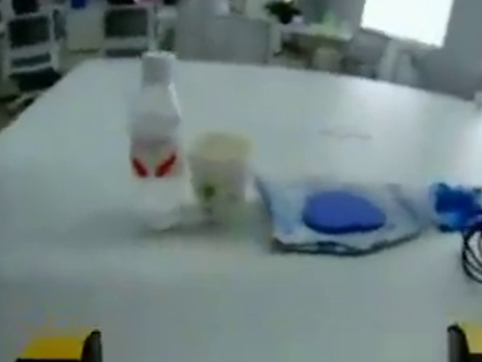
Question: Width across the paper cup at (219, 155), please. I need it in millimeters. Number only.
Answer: 57

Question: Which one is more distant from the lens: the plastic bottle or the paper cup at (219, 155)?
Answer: paper cup

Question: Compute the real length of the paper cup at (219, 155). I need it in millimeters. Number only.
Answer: 94

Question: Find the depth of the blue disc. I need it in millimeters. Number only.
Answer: 401

